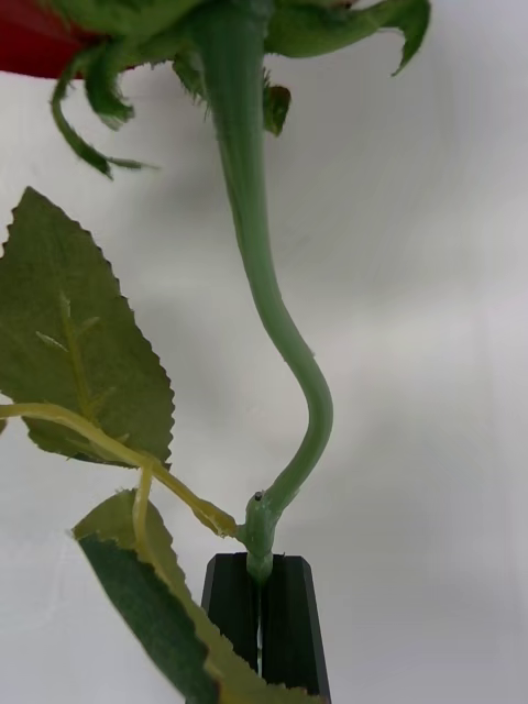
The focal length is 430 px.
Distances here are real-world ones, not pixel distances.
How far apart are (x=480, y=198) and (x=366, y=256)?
37mm

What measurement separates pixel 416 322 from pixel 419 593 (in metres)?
0.09

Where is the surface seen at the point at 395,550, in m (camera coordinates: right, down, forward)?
(0.044, 0.066, 0.141)

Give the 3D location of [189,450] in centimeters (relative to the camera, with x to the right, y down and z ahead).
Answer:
(-2.2, 3.0, 13.1)

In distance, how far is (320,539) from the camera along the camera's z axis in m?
0.14

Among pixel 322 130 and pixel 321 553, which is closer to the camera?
pixel 322 130

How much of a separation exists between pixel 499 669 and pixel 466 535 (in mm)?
56

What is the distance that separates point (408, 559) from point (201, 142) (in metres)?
0.14

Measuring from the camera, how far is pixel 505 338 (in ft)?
0.43

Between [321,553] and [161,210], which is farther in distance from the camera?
[321,553]

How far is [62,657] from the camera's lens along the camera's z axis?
5.54 inches

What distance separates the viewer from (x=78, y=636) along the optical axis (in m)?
0.14

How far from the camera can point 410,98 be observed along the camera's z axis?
11.9 cm

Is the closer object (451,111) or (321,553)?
(451,111)

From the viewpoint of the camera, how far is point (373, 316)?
12.8 cm

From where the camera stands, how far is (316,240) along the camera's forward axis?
0.405 ft

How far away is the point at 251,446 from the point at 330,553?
1.80 inches

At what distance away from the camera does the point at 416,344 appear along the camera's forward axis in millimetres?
130

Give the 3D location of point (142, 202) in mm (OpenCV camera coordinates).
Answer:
(-33, -41, 119)

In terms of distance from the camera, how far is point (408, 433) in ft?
0.44

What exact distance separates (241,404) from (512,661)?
0.14 meters
